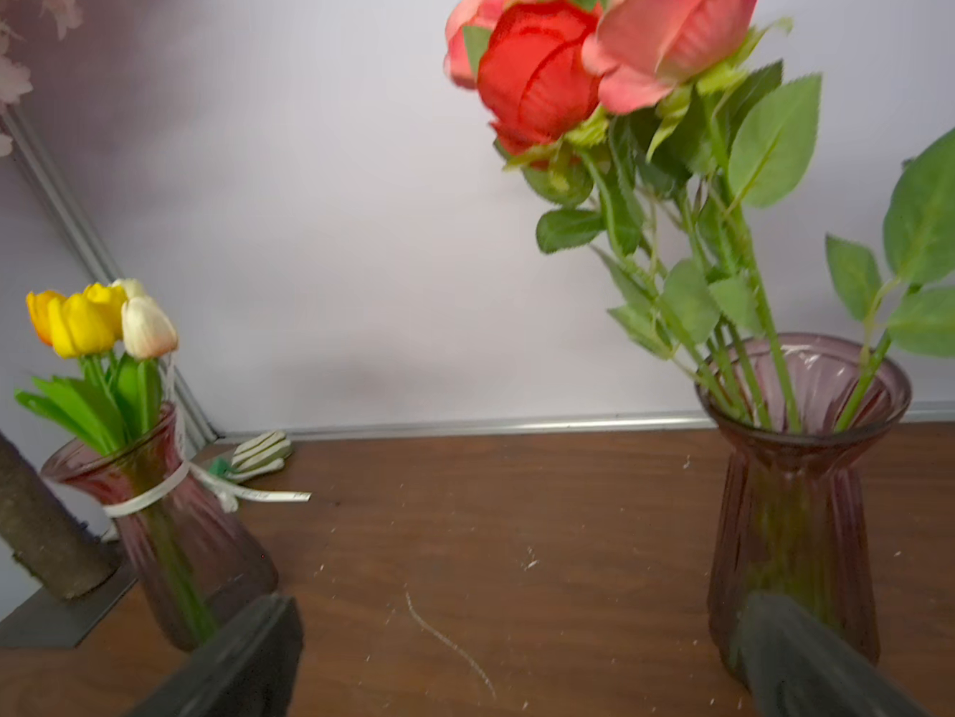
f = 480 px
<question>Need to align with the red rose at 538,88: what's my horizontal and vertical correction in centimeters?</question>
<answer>right by 2.0 cm / up by 8.8 cm</answer>
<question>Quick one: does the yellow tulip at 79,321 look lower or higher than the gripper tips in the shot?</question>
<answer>higher</answer>
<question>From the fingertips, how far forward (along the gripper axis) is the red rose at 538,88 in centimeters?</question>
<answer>20.0 cm</answer>
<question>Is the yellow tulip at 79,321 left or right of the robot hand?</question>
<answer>left</answer>
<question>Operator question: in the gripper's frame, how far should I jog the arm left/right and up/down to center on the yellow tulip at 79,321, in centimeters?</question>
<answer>left by 31.9 cm / down by 6.0 cm</answer>
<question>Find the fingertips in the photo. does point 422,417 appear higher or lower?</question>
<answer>higher</answer>
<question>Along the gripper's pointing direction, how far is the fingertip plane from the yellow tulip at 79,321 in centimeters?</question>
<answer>27.2 cm</answer>
